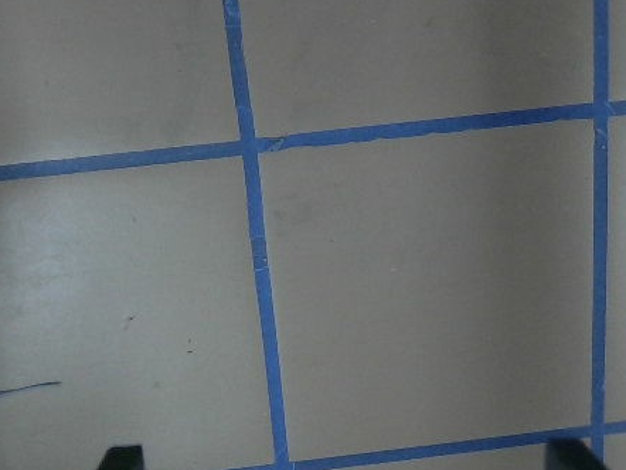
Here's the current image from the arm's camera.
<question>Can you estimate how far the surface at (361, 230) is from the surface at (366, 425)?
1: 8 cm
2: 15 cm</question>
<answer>2: 15 cm</answer>
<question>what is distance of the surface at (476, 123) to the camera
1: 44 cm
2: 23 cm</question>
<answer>1: 44 cm</answer>
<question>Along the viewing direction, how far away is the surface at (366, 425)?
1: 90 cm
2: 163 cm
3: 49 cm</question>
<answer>3: 49 cm</answer>
